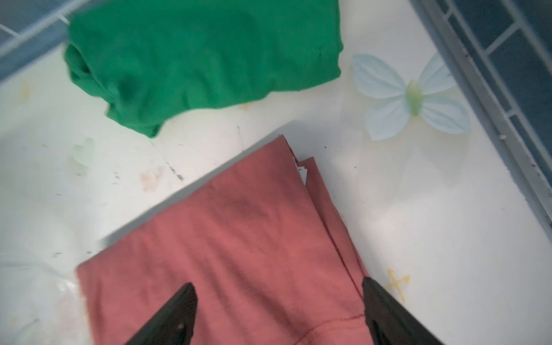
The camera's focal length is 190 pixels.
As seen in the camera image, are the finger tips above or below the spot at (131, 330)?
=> In the camera image, the finger tips are above the spot at (131, 330).
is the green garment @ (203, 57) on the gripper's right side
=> No.
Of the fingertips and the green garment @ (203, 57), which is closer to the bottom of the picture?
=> The fingertips are closer to the bottom edge than the green garment @ (203, 57).
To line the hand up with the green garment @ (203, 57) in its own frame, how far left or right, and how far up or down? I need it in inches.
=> In the tool frame, pointing the fingers straight at the green garment @ (203, 57) calls for a shift of 2.8 in to the left and 3.9 in up.
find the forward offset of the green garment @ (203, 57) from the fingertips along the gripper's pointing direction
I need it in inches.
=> For the fingertips to be even with the green garment @ (203, 57), the arm must advance 6.0 in.
